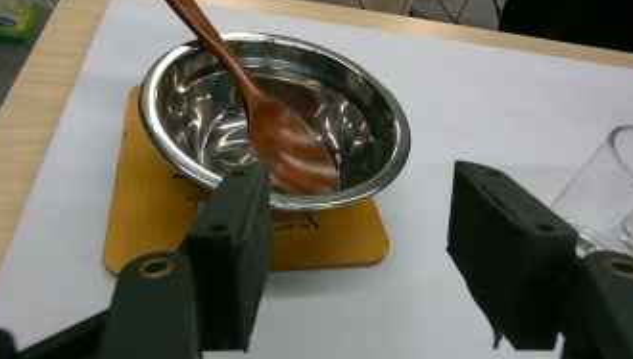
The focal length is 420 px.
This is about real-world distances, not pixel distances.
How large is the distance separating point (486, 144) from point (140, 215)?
0.249 m

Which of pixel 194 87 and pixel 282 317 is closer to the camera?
pixel 282 317

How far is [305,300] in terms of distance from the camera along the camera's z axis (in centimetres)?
19.8

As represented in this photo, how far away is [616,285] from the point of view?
2.40 inches

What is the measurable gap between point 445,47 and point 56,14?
1.170 feet

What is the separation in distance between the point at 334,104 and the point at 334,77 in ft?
0.055

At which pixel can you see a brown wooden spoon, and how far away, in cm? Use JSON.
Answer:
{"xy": [277, 129], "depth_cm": 23.0}

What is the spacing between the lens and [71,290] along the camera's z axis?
0.177 meters

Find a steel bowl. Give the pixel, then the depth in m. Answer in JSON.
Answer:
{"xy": [210, 114], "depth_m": 0.243}

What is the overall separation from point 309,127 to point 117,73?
5.35 inches

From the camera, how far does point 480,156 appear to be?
307 millimetres

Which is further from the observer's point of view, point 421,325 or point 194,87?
point 194,87

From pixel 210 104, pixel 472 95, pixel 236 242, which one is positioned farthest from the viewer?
pixel 472 95

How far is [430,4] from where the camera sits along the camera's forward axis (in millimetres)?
2248

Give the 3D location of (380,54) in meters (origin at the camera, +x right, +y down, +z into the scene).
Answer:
(0.059, -0.114, 0.374)

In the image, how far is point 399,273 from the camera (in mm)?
220

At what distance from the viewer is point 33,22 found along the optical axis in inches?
53.08

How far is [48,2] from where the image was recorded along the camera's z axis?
1.435 meters

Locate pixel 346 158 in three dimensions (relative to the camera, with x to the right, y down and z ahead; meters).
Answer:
(0.018, -0.013, 0.245)
